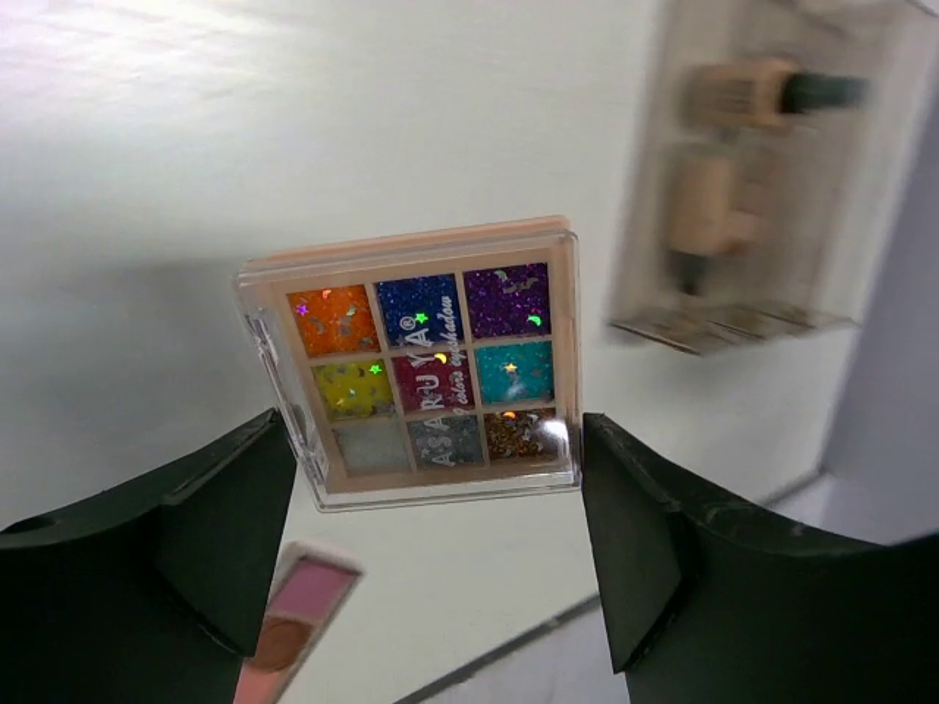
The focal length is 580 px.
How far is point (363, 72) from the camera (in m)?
0.24
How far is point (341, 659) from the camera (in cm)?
33.6
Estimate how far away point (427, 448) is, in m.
0.14
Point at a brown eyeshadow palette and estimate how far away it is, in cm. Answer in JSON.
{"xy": [418, 352], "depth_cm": 12.7}
